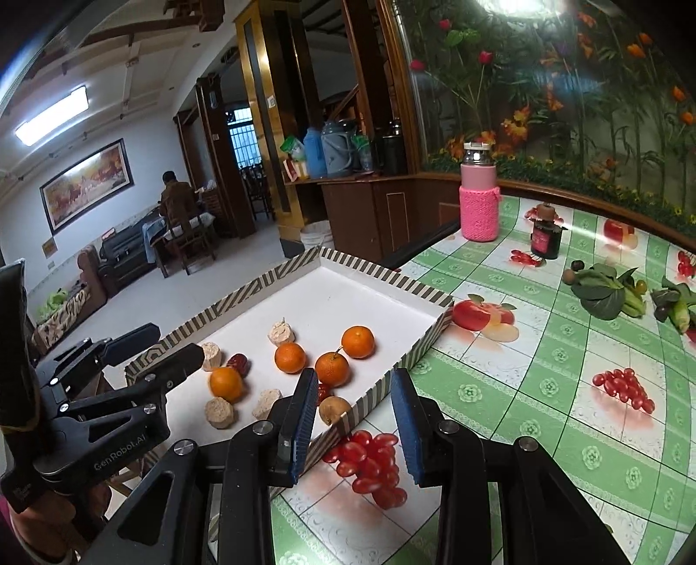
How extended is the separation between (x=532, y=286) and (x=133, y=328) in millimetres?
2920

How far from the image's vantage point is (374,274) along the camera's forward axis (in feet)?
1.125

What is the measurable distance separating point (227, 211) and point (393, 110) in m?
2.816

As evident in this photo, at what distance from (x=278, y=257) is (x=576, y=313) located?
2569 millimetres

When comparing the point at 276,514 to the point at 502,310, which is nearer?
the point at 276,514

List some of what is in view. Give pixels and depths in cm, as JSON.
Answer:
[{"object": "small dark bottle", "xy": [545, 233], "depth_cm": 35.6}, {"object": "brown round fruit", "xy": [333, 409], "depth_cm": 19.9}, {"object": "green fruit-print tablecloth", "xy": [544, 391], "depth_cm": 19.3}, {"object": "pink-sleeved jar", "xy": [480, 198], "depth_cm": 40.7}]

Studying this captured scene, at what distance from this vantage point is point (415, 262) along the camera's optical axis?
0.421 m

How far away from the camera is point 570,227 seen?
410 millimetres

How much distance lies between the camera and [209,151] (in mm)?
2827

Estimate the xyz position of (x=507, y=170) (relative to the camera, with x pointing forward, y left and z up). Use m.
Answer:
(0.987, -0.744, 0.657)

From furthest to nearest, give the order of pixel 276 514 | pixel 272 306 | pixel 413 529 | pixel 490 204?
1. pixel 490 204
2. pixel 272 306
3. pixel 276 514
4. pixel 413 529

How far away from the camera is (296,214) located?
6.850 ft

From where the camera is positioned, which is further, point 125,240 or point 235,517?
point 125,240

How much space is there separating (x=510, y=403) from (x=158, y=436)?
25.5cm

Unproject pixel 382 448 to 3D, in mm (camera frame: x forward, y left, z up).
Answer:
(190, -25, -109)

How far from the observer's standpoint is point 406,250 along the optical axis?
450mm

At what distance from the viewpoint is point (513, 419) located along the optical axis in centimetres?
18.3

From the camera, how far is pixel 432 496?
5.83 inches
